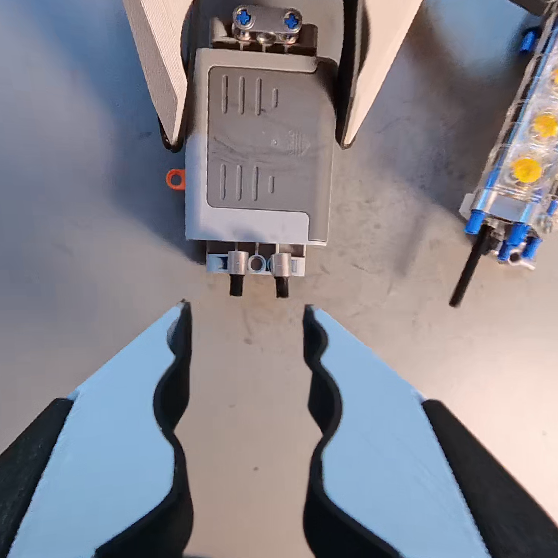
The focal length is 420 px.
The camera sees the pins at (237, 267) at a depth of 16.0 centimeters.
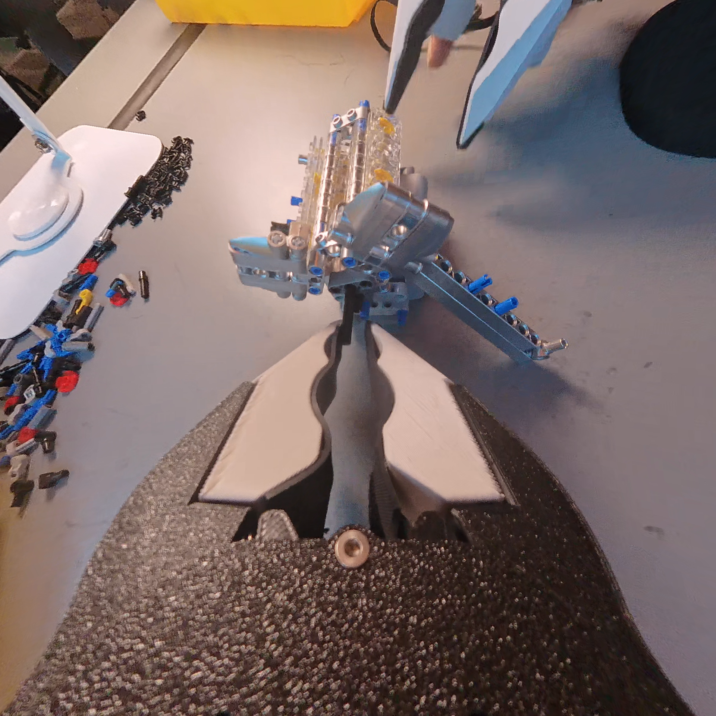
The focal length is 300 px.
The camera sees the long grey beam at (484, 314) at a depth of 13.6 centimeters.
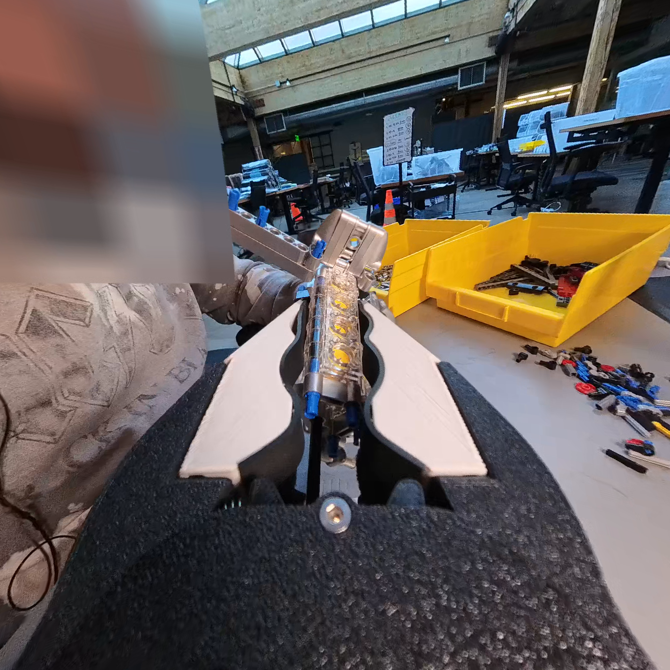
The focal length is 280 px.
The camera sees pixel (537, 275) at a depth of 49.7 centimeters.
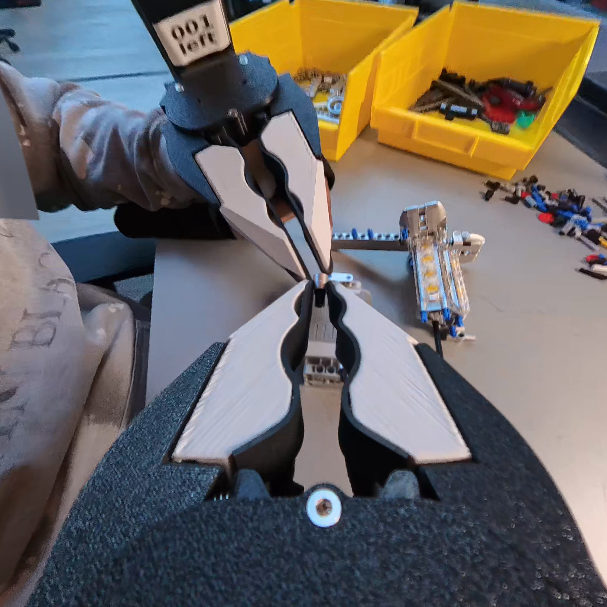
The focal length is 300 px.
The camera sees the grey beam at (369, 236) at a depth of 28.0 centimeters.
